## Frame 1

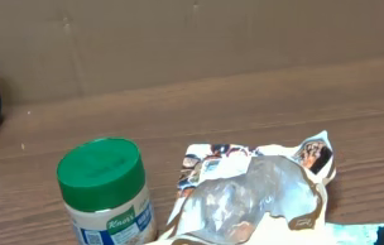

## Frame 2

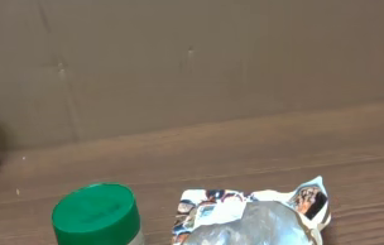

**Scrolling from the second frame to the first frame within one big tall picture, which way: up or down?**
down

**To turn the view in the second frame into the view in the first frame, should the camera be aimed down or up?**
down

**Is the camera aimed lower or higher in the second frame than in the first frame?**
higher

